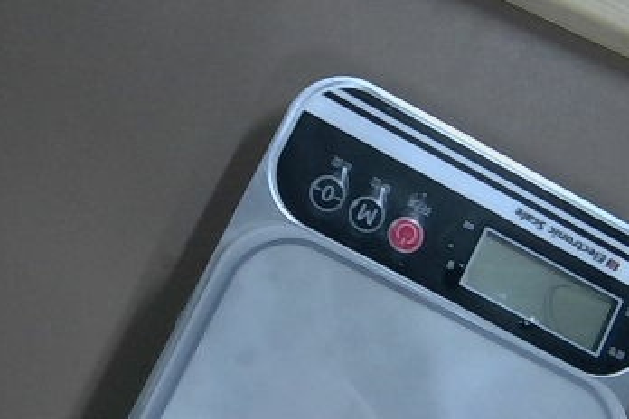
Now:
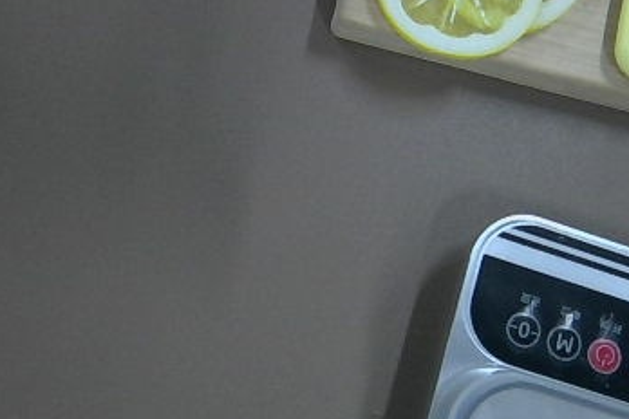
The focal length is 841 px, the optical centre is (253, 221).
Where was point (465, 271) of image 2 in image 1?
[280, 124]
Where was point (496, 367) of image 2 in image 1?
[288, 224]
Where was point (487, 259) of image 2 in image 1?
[305, 115]
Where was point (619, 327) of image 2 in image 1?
[427, 209]
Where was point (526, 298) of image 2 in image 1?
[338, 163]
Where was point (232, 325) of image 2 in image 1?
[38, 140]
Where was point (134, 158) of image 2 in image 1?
out of view
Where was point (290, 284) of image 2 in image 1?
[107, 109]
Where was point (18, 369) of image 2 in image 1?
out of view
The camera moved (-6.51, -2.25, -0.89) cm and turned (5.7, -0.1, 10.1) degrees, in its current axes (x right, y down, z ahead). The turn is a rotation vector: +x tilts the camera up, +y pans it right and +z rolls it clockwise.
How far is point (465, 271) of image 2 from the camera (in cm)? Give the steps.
In image 1: (280, 124)
Lens distortion: small
Corrected for the turn = (280, 124) rotated by (-5.7, 0.1, -10.1) degrees = (271, 204)
Shift in x = 271 - 465 = -194 px
Pixels from centre = 271 - 253 = 18 px
Depth = (focal length × move right - pixels from centre × move ahead) / shift = (841 × (-6.51) - 18 × (-0.89)) / (-194) = (-5474.91 - (-16.02)) / (-194) = -5458.89 / (-194) = 28.1 cm
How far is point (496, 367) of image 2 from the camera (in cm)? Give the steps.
In image 1: (288, 224)
Lens distortion: small
Corrected for the turn = (288, 224) rotated by (-5.7, 0.1, -10.1) degrees = (297, 301)
Shift in x = 297 - 496 = -199 px
Pixels from centre = 297 - 253 = 44 px
Depth = (focal length × move right - pixels from centre × move ahead) / shift = (841 × (-6.51) - 44 × (-0.89)) / (-199) = (-5474.91 - (-39.16)) / (-199) = -5435.75 / (-199) = 27.3 cm
